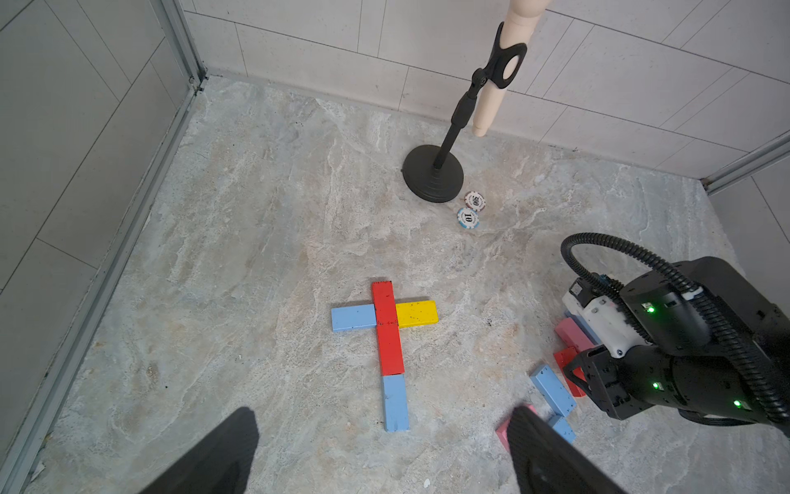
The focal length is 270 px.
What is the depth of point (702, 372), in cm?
25.3
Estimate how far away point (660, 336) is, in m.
0.27
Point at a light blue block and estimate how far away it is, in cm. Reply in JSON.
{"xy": [358, 316], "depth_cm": 36.9}
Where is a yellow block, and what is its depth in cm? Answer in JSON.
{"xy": [415, 313], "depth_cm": 38.4}
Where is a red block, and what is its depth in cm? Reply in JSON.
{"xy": [566, 355], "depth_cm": 40.4}
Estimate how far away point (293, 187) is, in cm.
43.8
